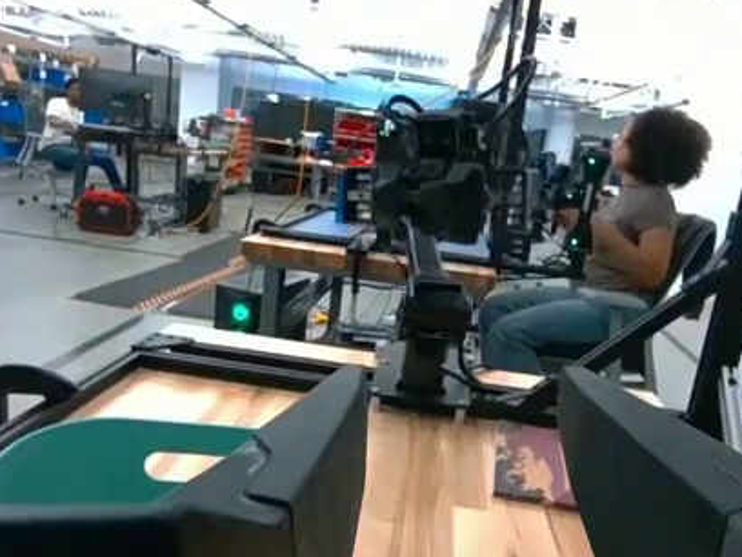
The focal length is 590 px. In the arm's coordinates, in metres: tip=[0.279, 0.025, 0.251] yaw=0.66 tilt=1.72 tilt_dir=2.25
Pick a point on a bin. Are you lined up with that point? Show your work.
Bin: at (75, 465)
Where the gripper would land if lowered straight down: below the image
Gap right in the image ≈ -0.229 m
Gap up in the image ≈ 0.261 m
Image right, in the arm's axes = (cos(yaw), sin(yaw)) = (cos(0.66), sin(0.66)) = (0.790, 0.613)
Image up, in the arm's axes = (-sin(yaw), cos(yaw)) = (-0.613, 0.790)
Move = gap right × image right + gap up × image up = -0.229 × (0.790, 0.613) + 0.261 × (-0.613, 0.790) = (-0.341, 0.066) m
New position = tip + move = (0.279, 0.025) + (-0.341, 0.066) = (-0.062, 0.091) m
Distance to move = √((-0.341)² + 0.066²) = 0.347 m
Lined up (within 0.02 m)? 0.347 ≥ 0.02, so no
